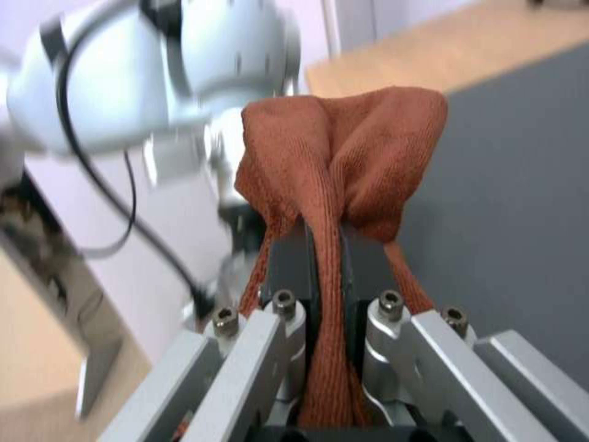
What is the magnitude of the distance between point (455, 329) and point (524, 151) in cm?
27.8

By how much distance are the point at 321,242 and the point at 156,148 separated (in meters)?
0.167

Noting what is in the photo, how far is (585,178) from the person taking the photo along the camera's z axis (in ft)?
0.789

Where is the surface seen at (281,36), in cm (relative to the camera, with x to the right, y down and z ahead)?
(-1.1, -12.5, 26.4)

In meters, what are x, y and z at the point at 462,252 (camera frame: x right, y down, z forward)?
(0.129, 0.016, 0.229)

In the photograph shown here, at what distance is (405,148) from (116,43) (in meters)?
0.245

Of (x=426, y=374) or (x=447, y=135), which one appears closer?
(x=426, y=374)

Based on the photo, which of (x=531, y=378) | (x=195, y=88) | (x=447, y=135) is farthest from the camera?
(x=447, y=135)

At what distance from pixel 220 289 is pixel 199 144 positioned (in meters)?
0.093

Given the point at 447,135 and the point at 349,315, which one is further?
the point at 447,135

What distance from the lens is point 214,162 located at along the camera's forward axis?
250 millimetres

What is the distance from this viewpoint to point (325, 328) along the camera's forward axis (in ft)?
0.325

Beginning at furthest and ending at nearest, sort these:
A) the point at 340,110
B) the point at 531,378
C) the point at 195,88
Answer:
the point at 195,88, the point at 340,110, the point at 531,378

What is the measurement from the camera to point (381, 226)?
145 millimetres

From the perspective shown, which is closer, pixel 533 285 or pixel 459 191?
pixel 533 285

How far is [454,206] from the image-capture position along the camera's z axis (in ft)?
0.876

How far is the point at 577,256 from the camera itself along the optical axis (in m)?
0.197

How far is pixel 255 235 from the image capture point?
256 millimetres

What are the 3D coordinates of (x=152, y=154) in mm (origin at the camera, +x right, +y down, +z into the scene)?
(-107, -40, 226)

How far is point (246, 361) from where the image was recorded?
6.8 cm

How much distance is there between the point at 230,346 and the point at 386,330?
44 millimetres

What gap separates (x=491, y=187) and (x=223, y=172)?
239 millimetres

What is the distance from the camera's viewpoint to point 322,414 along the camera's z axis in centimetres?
8.9
